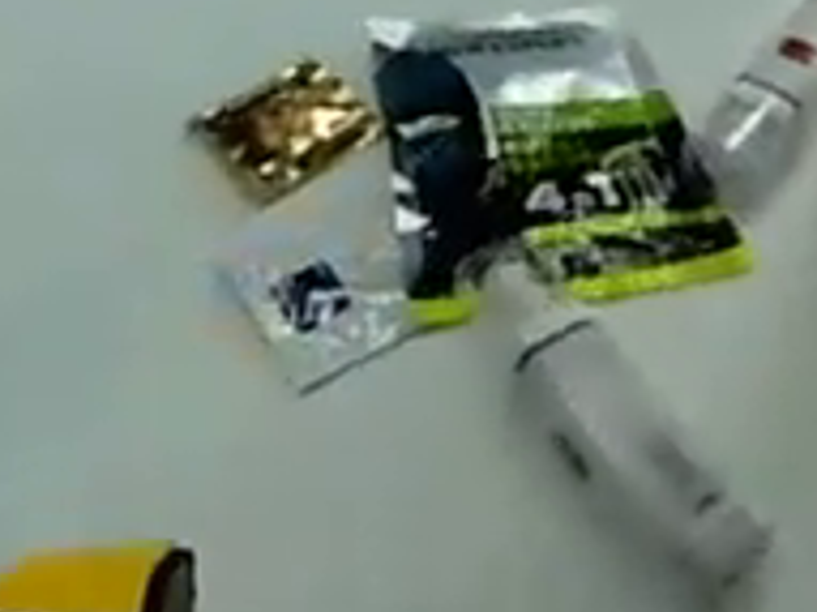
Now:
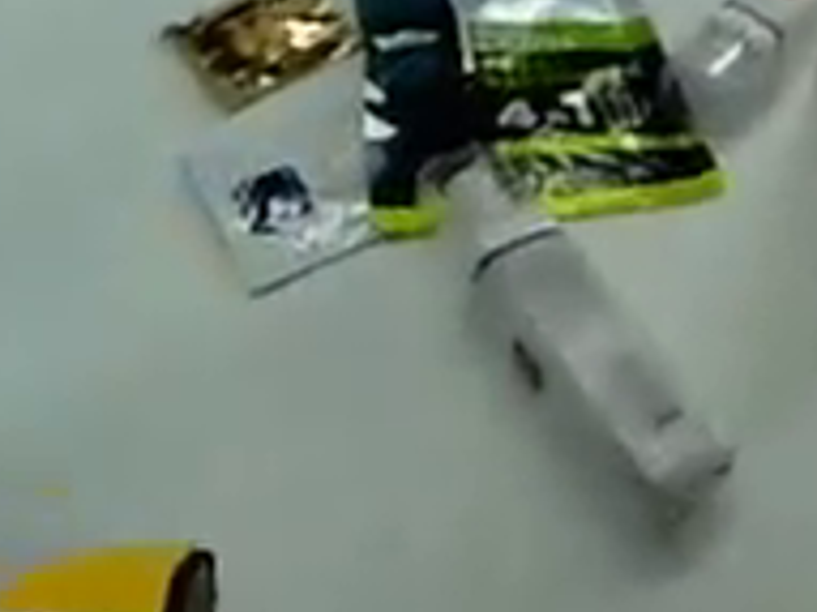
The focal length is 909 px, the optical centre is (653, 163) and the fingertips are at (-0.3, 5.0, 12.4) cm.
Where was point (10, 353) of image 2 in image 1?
[59, 457]
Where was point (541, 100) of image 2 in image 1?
[566, 182]
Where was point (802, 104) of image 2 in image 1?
out of view
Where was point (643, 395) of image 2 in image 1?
[683, 478]
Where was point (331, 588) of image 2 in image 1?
out of view
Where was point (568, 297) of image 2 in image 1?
[604, 383]
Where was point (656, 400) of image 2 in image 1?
[695, 482]
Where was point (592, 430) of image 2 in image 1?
[635, 516]
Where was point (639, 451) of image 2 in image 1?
[681, 535]
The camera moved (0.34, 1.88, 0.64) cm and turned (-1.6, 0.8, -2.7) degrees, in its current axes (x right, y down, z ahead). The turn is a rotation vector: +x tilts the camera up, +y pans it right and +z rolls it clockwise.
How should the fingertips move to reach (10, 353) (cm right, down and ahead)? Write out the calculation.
Match in image 1: (59, 457)
Lens distortion: too large to triangulate
Depth ≈ 21.8 cm
Right of the camera ≈ -19.3 cm
Down from the camera ≈ 5.7 cm
From the fingertips = (right, down, depth) − fingertips = (-19.3, 5.7, 21.8) − (-0.3, 5.0, 12.4) = (-19.0, 0.7, 9.4) cm
Between the fingers? no
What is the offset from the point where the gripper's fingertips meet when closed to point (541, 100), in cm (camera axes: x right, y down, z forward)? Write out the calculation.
Match in image 1: (566, 182)
Lens distortion: small
Without the rotation = (566, 182) rotated by (1.6, -0.8, 2.7) degrees = (553, 152)
Parallax in y = 152 − 100 = 52 px
Pixels from centre = 152 − 163 = -11 px
Depth = (focal length × move down − pixels from centre × move ahead) / parallax = (909 × 1.88 − (-11) × 0.64) / 52 = (1708.92 − (-7.04)) / 52 = 1715.96 / 52 = 33.0 cm
Right of the camera = (x − centre x) × depth / focal length = (541 − 653) × 33.0 / 909 = -4.1 cm
Down from the camera = (y − centre y) × depth / focal length = (100 − 163) × 33.0 / 909 = -2.3 cm
From the fingertips = (right, down, depth) − fingertips = (-4.1, -2.3, 33.0) − (-0.3, 5.0, 12.4) = (-3.8, -7.3, 20.6) cm
Between the fingers? no
